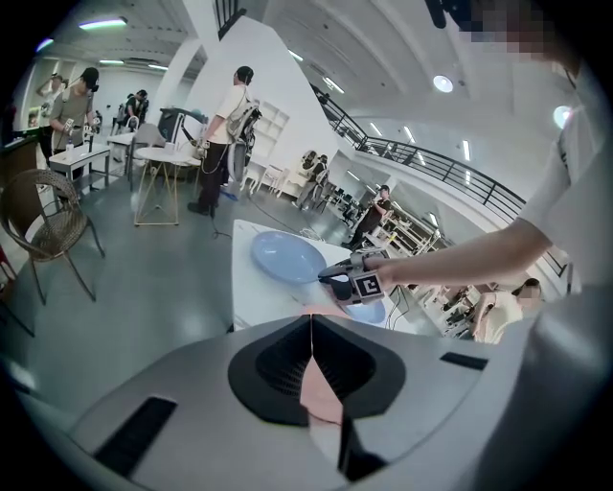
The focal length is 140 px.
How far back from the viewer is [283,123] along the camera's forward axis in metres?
2.83

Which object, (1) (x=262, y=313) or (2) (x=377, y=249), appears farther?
(2) (x=377, y=249)

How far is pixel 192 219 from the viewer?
143.1 cm

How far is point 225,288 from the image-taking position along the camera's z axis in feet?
3.59

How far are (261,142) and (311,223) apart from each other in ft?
7.64

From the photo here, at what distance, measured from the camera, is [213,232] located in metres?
1.48

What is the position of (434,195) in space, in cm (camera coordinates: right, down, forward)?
(334.8, -134.1, 305.8)

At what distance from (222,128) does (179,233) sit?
1120 millimetres

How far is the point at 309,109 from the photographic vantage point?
2852mm

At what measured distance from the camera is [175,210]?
1208mm

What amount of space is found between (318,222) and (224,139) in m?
2.94

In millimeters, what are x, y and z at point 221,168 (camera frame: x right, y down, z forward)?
(-991, -872, 1384)

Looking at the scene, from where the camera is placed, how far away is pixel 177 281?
87.5 cm

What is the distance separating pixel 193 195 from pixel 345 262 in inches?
92.72

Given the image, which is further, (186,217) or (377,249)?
(186,217)

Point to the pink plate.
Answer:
(324, 391)

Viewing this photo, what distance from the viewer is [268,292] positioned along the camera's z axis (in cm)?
33.8

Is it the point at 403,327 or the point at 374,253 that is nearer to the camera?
the point at 374,253
